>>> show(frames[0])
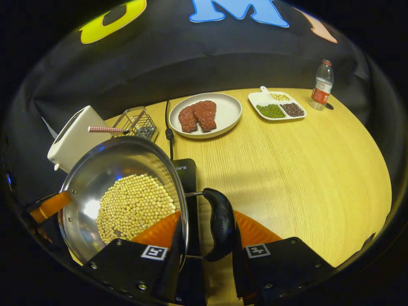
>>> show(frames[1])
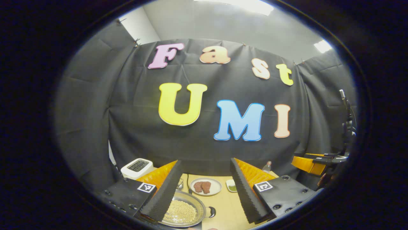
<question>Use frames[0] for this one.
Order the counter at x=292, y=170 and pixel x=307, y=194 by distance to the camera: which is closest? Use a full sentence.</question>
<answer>Comparing how far the counter at x=292, y=170 and pixel x=307, y=194 are from the camera, the nearer is pixel x=307, y=194.</answer>
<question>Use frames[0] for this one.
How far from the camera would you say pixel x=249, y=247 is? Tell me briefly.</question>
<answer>The z-distance from the camera to pixel x=249, y=247 is 6.0 centimetres.</answer>
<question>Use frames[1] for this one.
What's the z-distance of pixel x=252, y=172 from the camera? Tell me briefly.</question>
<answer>Pixel x=252, y=172 sits 8.5 centimetres from the camera.</answer>
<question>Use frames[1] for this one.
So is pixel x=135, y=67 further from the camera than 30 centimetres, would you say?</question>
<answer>Yep.</answer>
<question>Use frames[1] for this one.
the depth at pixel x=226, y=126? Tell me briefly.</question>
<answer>Pixel x=226, y=126 is at a depth of 70.5 centimetres.</answer>
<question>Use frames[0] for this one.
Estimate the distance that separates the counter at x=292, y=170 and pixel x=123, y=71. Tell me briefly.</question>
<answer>Straight-line distance, the counter at x=292, y=170 to pixel x=123, y=71: 57.9 centimetres.</answer>
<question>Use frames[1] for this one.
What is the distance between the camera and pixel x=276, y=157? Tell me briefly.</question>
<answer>The depth of pixel x=276, y=157 is 68.7 centimetres.</answer>
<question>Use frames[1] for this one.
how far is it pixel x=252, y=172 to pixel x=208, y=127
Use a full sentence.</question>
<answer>Measured in 3D, the distance from pixel x=252, y=172 to pixel x=208, y=127 is 61.9 centimetres.</answer>
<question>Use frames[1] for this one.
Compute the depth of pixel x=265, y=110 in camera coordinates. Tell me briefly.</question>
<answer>The range from the camera to pixel x=265, y=110 is 70.9 centimetres.</answer>
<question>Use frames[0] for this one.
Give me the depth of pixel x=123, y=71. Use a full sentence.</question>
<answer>The estimated depth of pixel x=123, y=71 from the camera is 32.5 centimetres.</answer>
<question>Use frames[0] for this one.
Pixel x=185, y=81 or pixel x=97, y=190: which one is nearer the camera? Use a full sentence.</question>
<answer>Comparing pixel x=185, y=81 and pixel x=97, y=190, the smaller distance from the camera belongs to pixel x=97, y=190.</answer>
